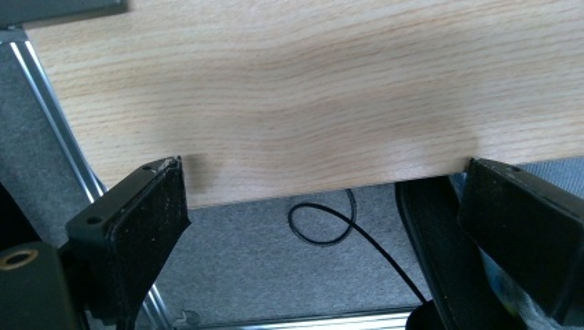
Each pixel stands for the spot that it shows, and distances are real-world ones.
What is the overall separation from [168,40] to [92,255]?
60mm

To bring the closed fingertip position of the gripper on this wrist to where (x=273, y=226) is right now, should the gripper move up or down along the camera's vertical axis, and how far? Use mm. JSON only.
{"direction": "down", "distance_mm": 142}

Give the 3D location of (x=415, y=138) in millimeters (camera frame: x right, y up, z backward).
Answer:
(36, 8, -88)

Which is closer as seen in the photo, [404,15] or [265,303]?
[404,15]

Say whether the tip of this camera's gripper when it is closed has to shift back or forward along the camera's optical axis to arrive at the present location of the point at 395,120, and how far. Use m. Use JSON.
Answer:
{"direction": "back", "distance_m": 0.025}

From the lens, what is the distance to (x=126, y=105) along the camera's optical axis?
93mm

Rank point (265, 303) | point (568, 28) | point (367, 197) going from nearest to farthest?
point (568, 28) → point (367, 197) → point (265, 303)

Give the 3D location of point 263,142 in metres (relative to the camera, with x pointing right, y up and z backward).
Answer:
(-0.009, 0.007, -0.093)

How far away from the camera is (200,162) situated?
0.321 ft

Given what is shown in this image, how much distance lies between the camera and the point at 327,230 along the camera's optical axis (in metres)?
0.70

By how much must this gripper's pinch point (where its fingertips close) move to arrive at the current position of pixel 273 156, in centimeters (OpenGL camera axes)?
(-1.6, 0.5, 1.7)

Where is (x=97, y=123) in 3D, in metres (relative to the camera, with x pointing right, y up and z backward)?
(-0.063, 0.014, -0.096)

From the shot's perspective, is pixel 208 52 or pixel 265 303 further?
pixel 265 303

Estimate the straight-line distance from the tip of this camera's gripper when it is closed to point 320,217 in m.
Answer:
0.59

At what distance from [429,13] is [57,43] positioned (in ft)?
0.35

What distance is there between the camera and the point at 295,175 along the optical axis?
9.6 cm

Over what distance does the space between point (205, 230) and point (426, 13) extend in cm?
73.1

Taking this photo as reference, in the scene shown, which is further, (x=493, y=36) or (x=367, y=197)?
(x=367, y=197)

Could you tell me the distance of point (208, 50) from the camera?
0.09m

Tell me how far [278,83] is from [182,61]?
2.9 centimetres

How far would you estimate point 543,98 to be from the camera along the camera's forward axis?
81mm

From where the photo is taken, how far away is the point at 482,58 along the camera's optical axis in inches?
3.09

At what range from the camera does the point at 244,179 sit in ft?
0.32

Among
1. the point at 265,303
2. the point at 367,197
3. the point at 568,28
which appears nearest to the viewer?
the point at 568,28

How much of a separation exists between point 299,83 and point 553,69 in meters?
0.07

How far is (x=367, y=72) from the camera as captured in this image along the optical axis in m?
0.08
